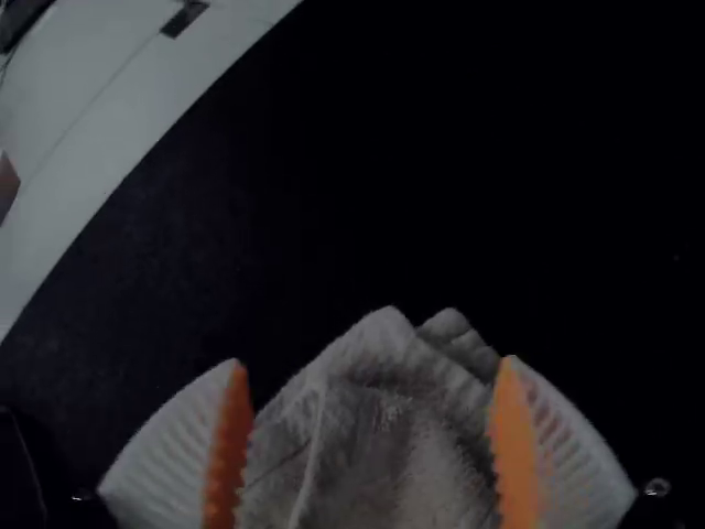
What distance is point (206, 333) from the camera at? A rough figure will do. Roughly 296 mm.
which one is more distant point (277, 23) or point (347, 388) Point (277, 23) is deeper.
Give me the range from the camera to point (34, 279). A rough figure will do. Point (34, 279) sits about 427 mm away.
